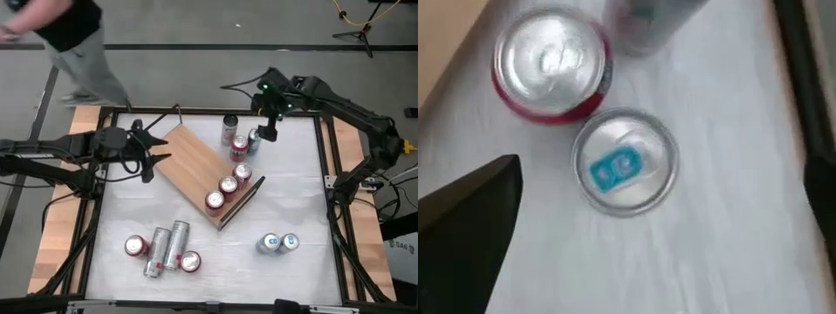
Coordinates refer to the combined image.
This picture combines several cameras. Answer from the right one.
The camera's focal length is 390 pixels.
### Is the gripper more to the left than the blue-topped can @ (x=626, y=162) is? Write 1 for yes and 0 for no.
0

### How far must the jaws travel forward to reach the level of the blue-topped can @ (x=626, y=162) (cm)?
7.0

